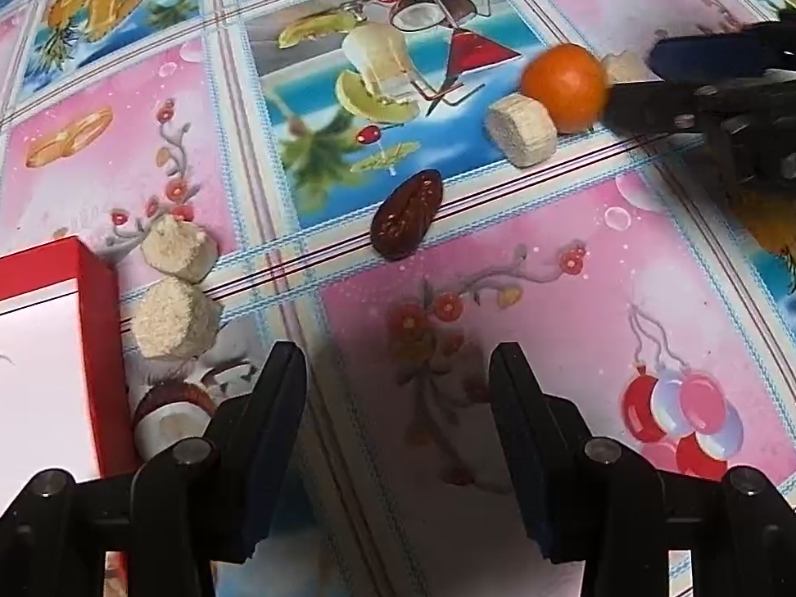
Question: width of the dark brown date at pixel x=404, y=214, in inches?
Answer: 0.6

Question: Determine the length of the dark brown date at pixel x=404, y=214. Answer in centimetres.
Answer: 3.1

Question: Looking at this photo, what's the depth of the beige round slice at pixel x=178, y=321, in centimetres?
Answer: 13.8

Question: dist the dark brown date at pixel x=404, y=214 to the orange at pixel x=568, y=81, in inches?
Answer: 2.8

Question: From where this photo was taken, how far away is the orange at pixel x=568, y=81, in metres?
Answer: 0.158

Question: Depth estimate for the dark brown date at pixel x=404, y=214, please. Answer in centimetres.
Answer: 15.4

